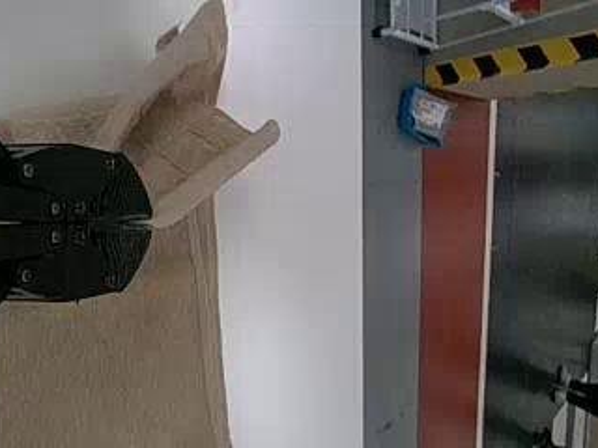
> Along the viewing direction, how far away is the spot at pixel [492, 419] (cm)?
315.9 cm.
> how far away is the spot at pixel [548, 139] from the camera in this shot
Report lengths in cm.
356.2 cm.
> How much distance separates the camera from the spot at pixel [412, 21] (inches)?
71.2 in.
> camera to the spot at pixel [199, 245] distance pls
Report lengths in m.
0.338 m.
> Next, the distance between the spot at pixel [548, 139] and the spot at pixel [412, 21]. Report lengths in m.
2.423 m.
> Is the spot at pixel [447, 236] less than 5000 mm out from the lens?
Yes.
